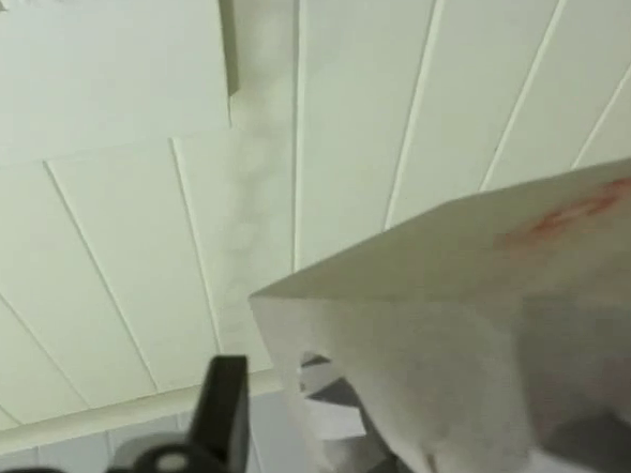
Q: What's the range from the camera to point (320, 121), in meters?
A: Looks like 0.543 m.
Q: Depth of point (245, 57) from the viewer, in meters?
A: About 0.472 m from the camera.
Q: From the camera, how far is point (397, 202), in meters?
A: Depth: 0.667 m.
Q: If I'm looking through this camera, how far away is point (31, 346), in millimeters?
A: About 727 mm.
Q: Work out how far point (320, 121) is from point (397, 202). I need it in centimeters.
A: Looks like 14.9 cm.
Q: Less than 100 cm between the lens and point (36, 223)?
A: yep
